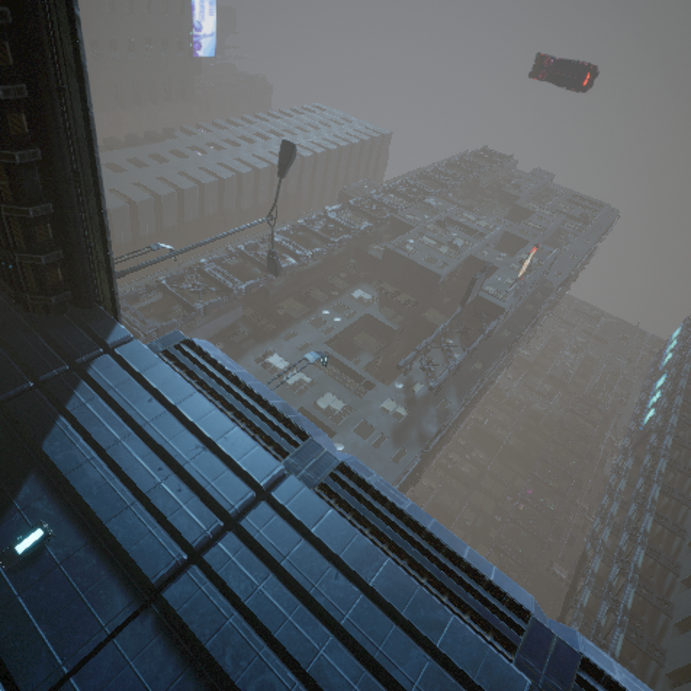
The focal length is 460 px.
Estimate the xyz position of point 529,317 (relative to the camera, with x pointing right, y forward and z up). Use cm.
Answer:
(1678, 4447, 275)

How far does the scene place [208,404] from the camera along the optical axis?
38.1 feet

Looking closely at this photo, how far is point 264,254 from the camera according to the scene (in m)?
39.1

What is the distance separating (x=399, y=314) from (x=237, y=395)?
29.5m

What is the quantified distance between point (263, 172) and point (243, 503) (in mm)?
56370

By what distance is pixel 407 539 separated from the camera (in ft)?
35.9

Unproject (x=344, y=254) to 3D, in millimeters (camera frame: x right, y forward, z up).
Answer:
(-211, 44212, 8770)

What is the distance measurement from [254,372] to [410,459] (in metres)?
11.8

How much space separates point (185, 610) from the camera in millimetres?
8229

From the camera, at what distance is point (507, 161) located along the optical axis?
72.6m

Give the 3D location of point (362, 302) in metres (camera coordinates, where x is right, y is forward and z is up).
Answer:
(1.33, 41.16, 3.88)

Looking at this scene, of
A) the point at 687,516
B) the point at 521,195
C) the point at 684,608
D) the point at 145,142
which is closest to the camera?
the point at 684,608

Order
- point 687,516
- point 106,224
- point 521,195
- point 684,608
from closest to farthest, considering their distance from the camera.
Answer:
point 106,224 → point 684,608 → point 687,516 → point 521,195

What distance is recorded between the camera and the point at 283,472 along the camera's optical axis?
424 inches

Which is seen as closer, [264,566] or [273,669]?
[273,669]

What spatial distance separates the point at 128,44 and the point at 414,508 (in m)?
80.9

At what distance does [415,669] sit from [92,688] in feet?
17.6

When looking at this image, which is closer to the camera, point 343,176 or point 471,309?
point 471,309

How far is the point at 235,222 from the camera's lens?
61930mm

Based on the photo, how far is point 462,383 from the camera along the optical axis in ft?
117

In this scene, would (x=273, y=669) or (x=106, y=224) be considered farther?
(x=106, y=224)

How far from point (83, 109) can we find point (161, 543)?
9.39 meters

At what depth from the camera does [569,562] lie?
55.1 m
